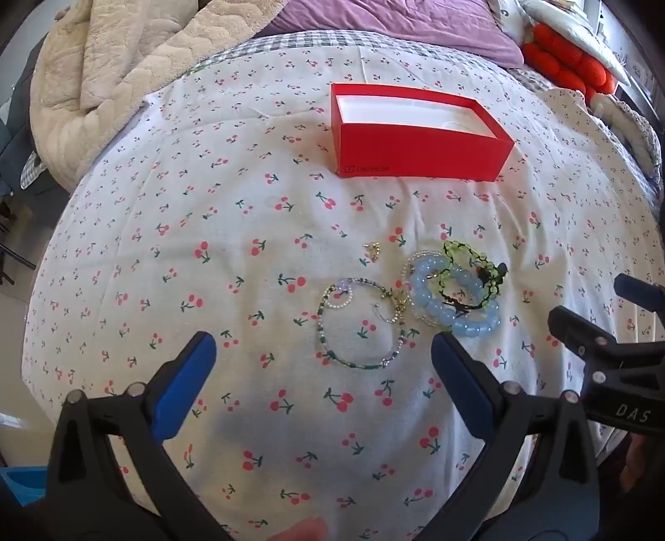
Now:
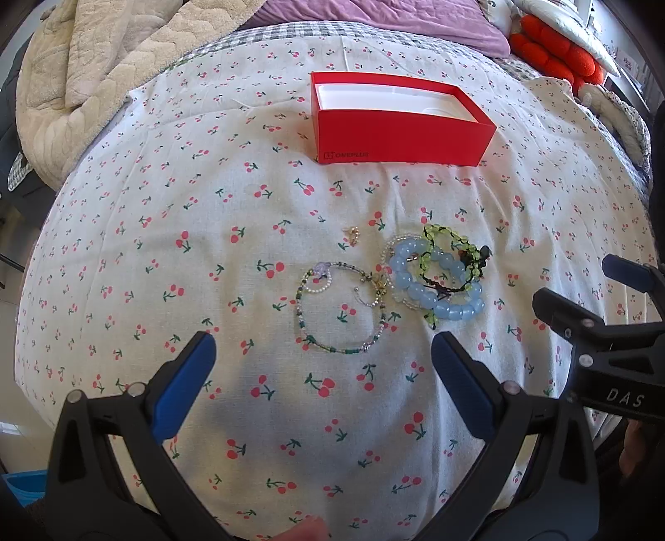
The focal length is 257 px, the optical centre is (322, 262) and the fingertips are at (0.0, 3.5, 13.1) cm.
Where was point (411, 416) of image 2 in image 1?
[427, 431]
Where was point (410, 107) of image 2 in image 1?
[429, 122]
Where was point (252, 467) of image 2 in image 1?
[266, 479]
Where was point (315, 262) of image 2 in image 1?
[336, 278]
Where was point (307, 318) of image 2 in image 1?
[327, 333]
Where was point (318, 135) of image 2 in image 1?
[339, 148]
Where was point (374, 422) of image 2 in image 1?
[390, 436]
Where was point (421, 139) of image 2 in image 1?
[441, 154]
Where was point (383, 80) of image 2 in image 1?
[402, 92]
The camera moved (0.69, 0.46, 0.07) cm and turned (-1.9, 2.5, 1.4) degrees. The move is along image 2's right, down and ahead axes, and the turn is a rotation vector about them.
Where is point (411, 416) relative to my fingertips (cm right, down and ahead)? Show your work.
Match in image 1: (427, 431)
Lens distortion: too large to triangulate
Depth by eye ≈ 12.7 cm
Right of the camera ≈ 5.4 cm
Down from the camera ≈ 9.3 cm
Offset = (right, down, depth) − fingertips = (5.4, 9.3, 12.7) − (0.0, 3.5, 13.1) = (5.4, 5.8, -0.4) cm
If I closed now, would that point be between the fingertips? no
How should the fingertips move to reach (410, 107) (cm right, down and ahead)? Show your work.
Match in image 1: (429, 122)
Lens distortion: too large to triangulate
Depth by eye ≈ 21.6 cm
Right of the camera ≈ 9.0 cm
Down from the camera ≈ -15.7 cm
Offset = (right, down, depth) − fingertips = (9.0, -15.7, 21.6) − (0.0, 3.5, 13.1) = (9.0, -19.2, 8.5) cm
If I closed now, would that point be between the fingertips? no
